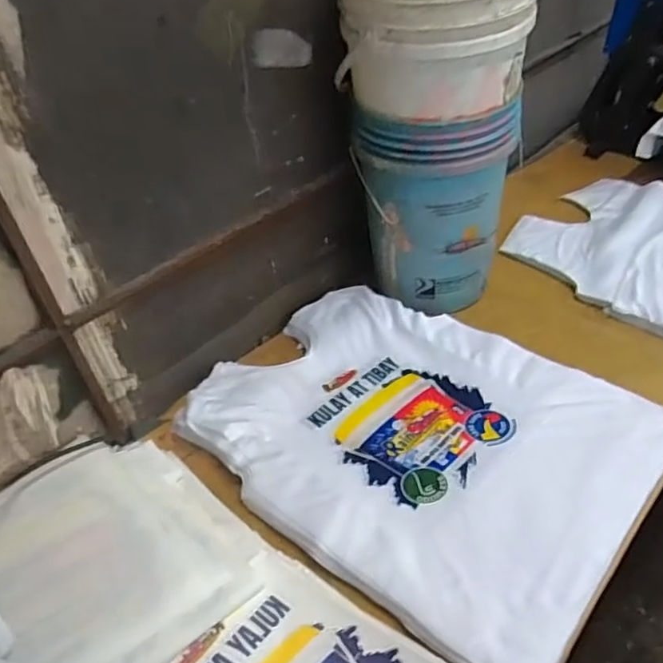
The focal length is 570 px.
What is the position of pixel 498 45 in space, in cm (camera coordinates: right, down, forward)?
(24.9, -40.7, 92.0)

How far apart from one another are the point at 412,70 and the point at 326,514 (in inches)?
25.99

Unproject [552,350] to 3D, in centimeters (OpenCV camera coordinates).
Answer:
(48.8, 4.8, 124.1)

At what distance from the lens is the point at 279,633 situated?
0.696 meters

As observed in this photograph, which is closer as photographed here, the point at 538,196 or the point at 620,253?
the point at 620,253

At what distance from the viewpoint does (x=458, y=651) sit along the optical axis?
0.648 meters

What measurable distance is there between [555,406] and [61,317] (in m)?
0.794

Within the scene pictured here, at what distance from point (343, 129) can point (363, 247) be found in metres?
0.238

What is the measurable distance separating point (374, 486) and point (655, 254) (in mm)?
920

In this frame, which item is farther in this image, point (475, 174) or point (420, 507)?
point (475, 174)

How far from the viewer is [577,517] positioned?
2.582 ft

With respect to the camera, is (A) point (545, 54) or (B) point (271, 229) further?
(A) point (545, 54)

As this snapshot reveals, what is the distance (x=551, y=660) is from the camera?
627 millimetres

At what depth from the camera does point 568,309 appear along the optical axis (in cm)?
124.3

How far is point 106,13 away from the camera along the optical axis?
2.679 feet

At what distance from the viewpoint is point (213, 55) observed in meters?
0.944

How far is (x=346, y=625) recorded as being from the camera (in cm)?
69.6

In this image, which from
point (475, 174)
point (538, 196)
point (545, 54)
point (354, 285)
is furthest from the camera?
point (545, 54)

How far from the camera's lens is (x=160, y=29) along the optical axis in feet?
2.866

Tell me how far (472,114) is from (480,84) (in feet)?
0.142

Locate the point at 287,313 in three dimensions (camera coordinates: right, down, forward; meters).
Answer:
(-0.089, -0.027, 1.258)

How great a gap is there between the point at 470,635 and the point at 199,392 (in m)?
0.619

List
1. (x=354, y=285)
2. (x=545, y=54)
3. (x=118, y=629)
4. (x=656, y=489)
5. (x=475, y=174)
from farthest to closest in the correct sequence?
1. (x=545, y=54)
2. (x=354, y=285)
3. (x=475, y=174)
4. (x=656, y=489)
5. (x=118, y=629)
